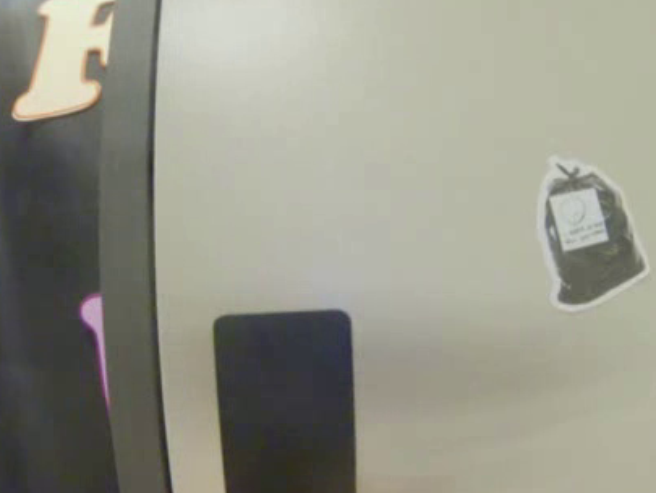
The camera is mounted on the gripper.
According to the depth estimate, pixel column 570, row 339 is fifteen centimetres from the camera.
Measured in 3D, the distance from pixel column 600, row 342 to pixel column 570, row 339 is one centimetre.
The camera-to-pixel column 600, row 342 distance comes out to fifteen centimetres.
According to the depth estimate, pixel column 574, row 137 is sixteen centimetres from the camera.
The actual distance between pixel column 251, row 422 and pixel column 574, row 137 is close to fourteen centimetres.
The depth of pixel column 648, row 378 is fifteen centimetres.
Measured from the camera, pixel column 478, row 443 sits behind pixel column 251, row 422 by three centimetres.
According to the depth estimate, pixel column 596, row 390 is fifteen centimetres from the camera.
